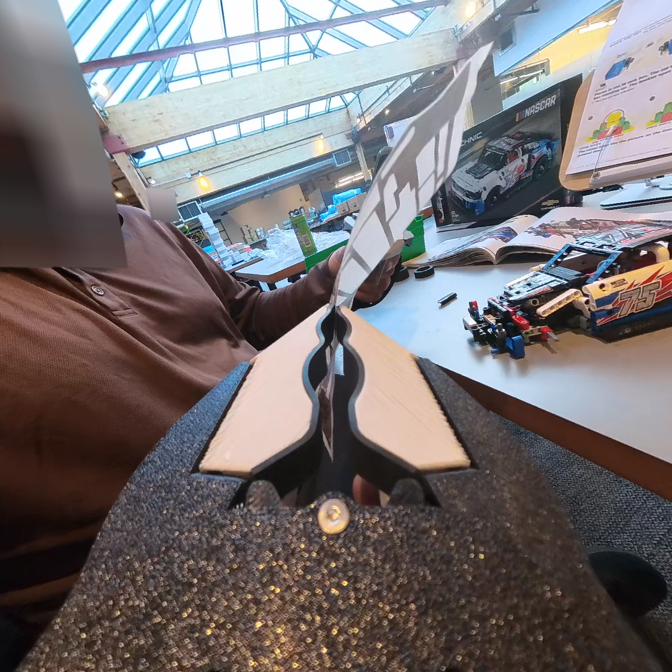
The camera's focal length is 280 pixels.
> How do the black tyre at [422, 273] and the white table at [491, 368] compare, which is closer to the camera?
the white table
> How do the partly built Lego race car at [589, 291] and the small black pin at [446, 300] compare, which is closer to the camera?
the partly built Lego race car
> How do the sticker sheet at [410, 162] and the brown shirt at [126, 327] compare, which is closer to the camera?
the sticker sheet
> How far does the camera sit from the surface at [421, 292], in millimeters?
~543 mm
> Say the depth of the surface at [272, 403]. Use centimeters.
~8.0 cm
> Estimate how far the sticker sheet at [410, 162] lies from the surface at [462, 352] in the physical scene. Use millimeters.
~255 mm
